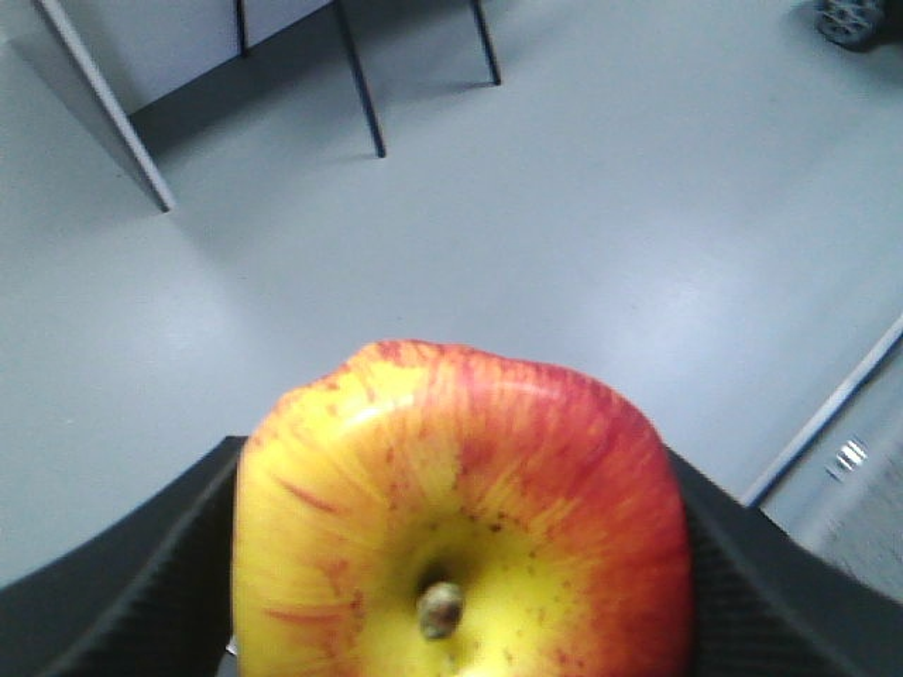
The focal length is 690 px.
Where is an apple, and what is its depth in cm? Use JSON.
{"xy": [462, 511], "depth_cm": 9.1}
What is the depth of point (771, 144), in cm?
154.5
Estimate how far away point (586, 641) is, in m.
0.089
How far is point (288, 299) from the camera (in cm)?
137.5
